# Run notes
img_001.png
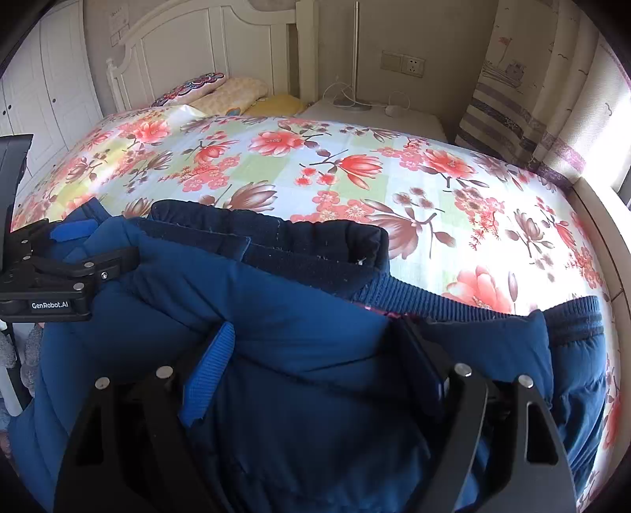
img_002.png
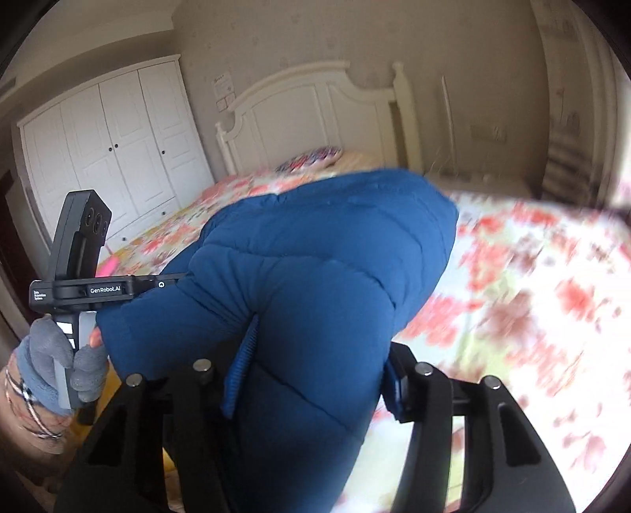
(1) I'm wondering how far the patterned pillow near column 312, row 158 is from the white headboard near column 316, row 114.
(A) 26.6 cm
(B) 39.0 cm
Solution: B
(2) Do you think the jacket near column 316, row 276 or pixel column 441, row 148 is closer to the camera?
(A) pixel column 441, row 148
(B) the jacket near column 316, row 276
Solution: B
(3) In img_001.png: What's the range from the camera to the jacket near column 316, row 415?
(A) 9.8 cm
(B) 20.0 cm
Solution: A
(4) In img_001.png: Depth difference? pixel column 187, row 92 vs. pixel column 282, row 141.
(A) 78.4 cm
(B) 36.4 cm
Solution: B
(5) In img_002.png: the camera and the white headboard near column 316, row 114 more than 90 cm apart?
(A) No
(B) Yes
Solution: B
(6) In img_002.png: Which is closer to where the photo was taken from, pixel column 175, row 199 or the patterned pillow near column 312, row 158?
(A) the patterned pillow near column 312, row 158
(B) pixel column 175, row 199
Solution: A
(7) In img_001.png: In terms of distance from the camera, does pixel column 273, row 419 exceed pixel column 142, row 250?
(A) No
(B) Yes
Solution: A
